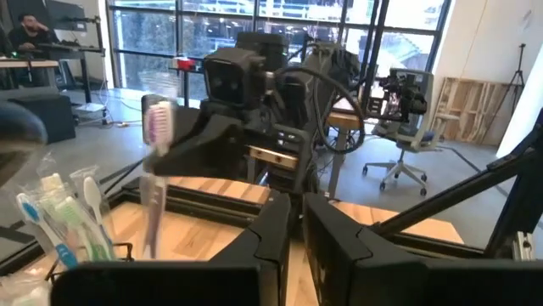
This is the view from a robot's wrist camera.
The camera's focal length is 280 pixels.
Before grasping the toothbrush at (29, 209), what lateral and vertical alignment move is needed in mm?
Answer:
240 mm to the left, 79 mm down
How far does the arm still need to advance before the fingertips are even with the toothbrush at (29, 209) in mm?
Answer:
125 mm
